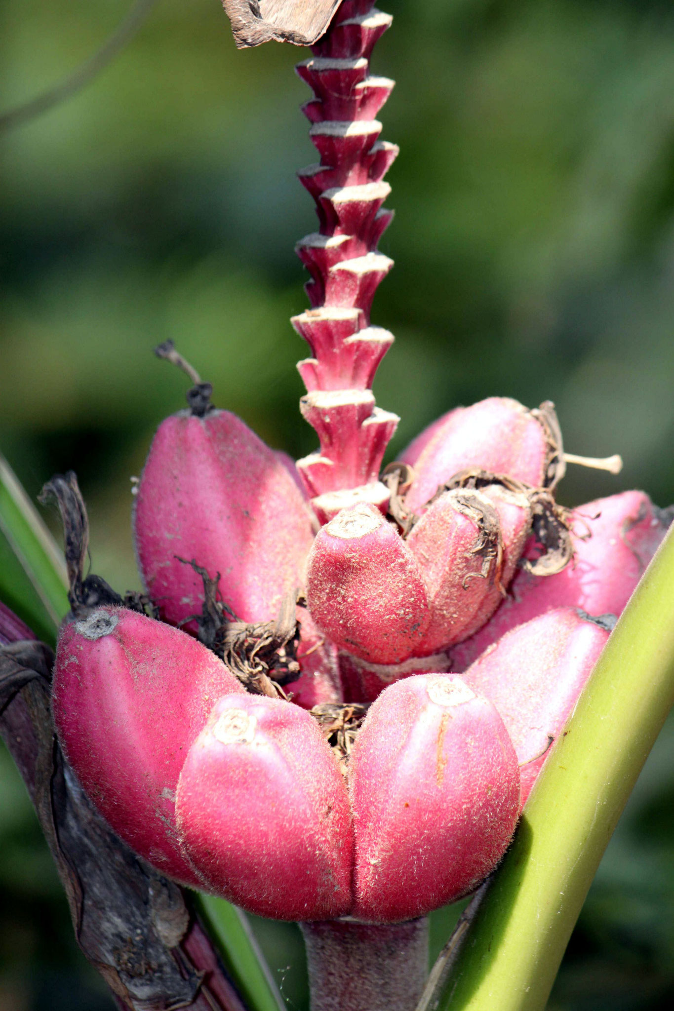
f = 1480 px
Input: Estimate how far from the lens the surface at column 636, row 554 is.
(A) 81.1 centimetres
(B) 38.3 centimetres
(C) 171.8 centimetres
Output: B
Input: Give me the depth of the fuzzy pink banana at column 136, row 720.
(A) 54.0 centimetres
(B) 32.1 centimetres
Output: B
Input: What is the distance between the camera and the surface at column 352, row 612?
(A) 15.7 centimetres
(B) 34.5 centimetres
Output: B
Input: How far away from the viewer does the surface at column 231, row 553 sit?
(A) 36.8 centimetres
(B) 26.0 centimetres
Output: A
Input: distance from the surface at column 352, row 612 to the fuzzy pink banana at column 136, row 720?
(A) 5.7 centimetres
(B) 3.1 centimetres
Output: A
